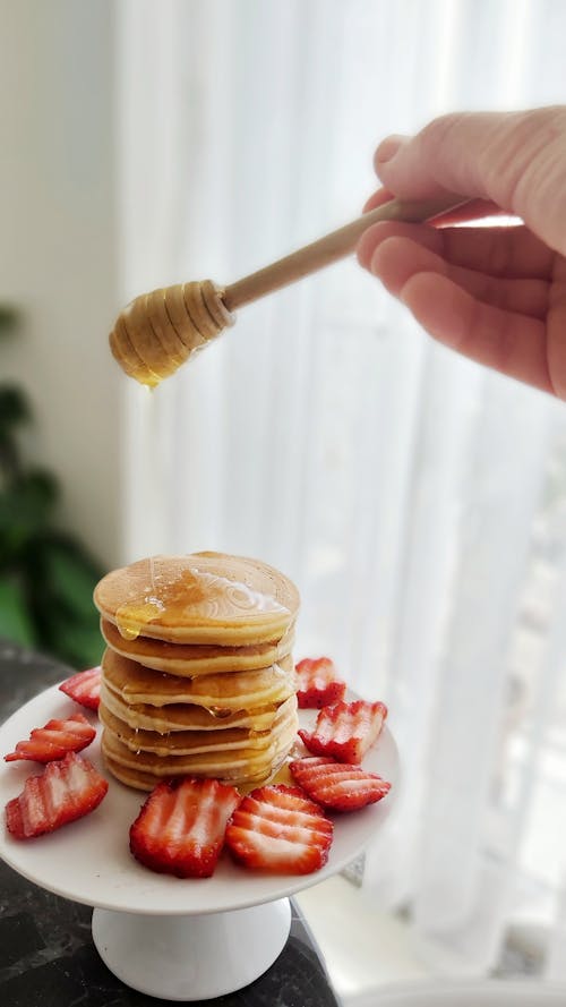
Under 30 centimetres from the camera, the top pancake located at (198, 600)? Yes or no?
No
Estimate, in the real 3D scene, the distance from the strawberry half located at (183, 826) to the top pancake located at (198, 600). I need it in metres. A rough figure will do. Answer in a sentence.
From the strawberry half located at (183, 826) to the top pancake located at (198, 600) it is 0.09 metres.
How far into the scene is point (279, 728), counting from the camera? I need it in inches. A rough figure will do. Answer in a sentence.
The z-distance from the camera to point (279, 728) is 21 inches.
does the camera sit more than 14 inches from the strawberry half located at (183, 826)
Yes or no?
Yes
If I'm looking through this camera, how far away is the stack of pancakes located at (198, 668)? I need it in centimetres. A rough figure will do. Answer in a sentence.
Along the camera's viewing axis, the stack of pancakes located at (198, 668) is 52 centimetres out.
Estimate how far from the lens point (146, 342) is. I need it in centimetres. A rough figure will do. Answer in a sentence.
Point (146, 342) is at a depth of 52 centimetres.
